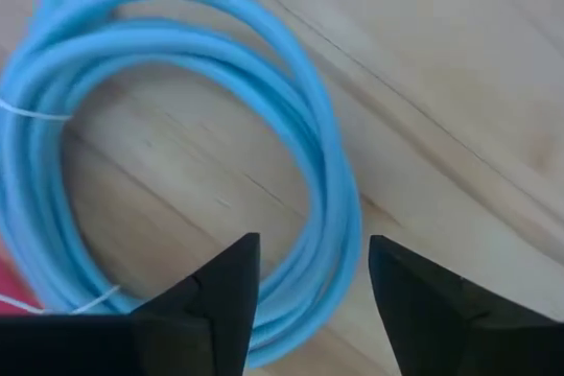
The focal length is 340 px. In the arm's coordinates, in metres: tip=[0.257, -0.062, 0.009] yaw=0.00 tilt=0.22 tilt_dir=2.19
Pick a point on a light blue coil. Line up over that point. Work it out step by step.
Light blue coil: pixel (79, 46)
Going straight down, the gripper lands at: (316, 244)
Offset right in the picture ≈ -0.072 m
Offset up in the picture ≈ 0.062 m
Picture right, in the arm's axes = (cos(yaw), sin(yaw)) = (cos(0.00), sin(0.00)) = (1.000, 0.000)
Picture up, in the arm's axes = (-sin(yaw), cos(yaw)) = (0.000, 1.000)
Move = offset right × picture right + offset up × picture up = -0.072 × (1.000, 0.000) + 0.062 × (0.000, 1.000) = (-0.072, 0.062) m
Goal = tip + move = (0.257, -0.062) + (-0.072, 0.062) = (0.185, 0.000) m
Distance to move = √((-0.072)² + 0.062²) = 0.095 m
Lined up before the move (within 0.02 m)? 0.095 ≥ 0.02, so no
